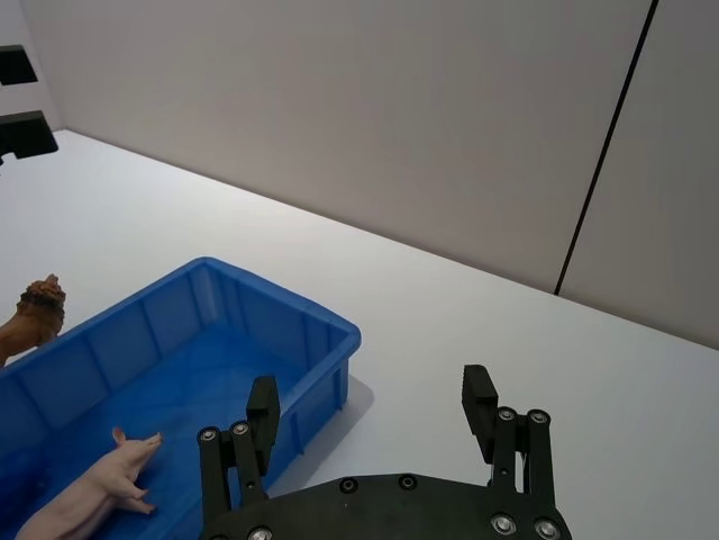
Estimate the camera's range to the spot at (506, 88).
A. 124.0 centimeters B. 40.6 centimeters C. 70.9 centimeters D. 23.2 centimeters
B
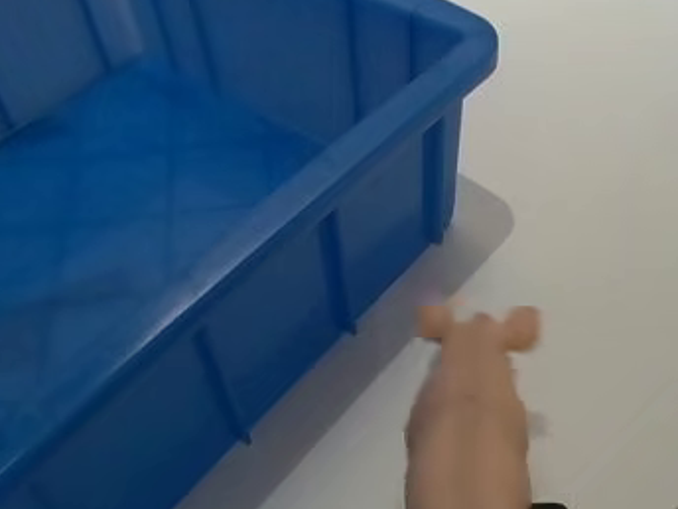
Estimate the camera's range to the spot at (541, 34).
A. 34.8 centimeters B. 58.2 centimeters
A
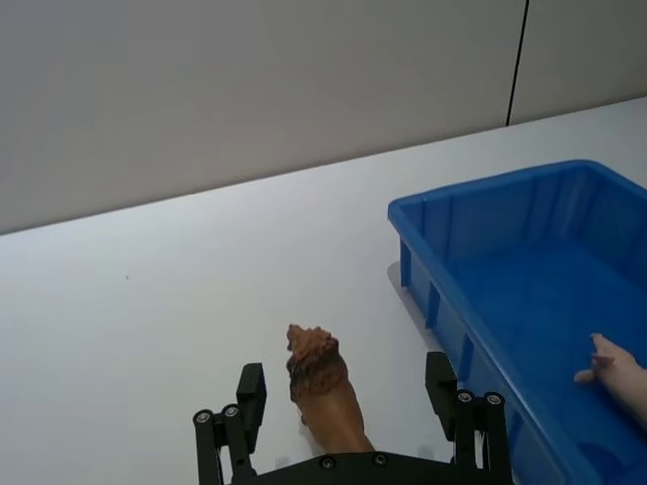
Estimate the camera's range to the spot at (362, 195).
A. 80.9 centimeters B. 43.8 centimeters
B
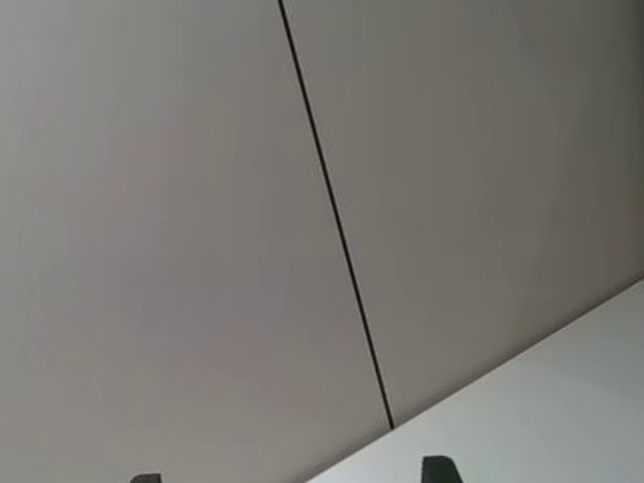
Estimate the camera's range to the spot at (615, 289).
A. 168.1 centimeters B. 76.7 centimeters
B
